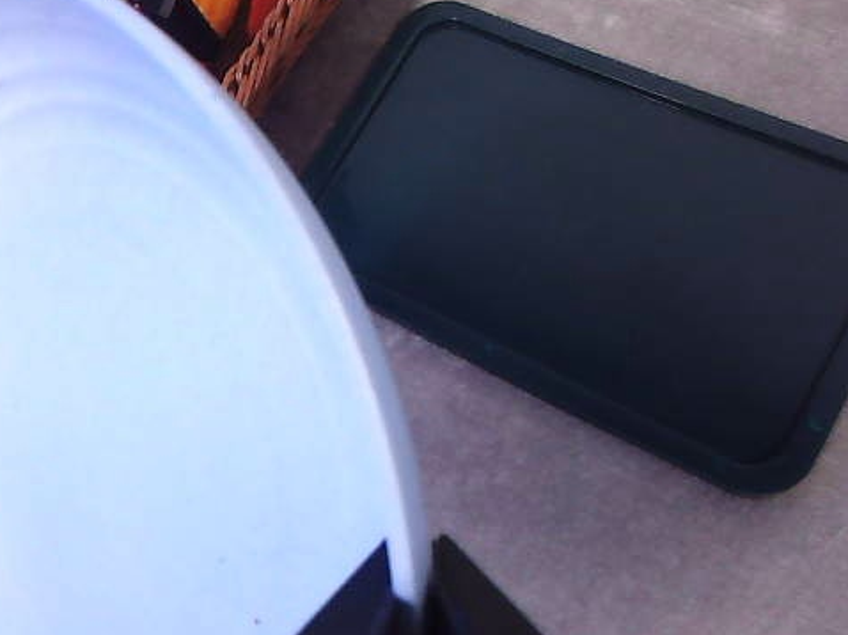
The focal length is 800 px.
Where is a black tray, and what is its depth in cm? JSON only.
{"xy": [657, 254], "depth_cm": 36.0}
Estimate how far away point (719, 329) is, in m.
0.346
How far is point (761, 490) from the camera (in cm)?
32.4
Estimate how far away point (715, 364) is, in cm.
34.2
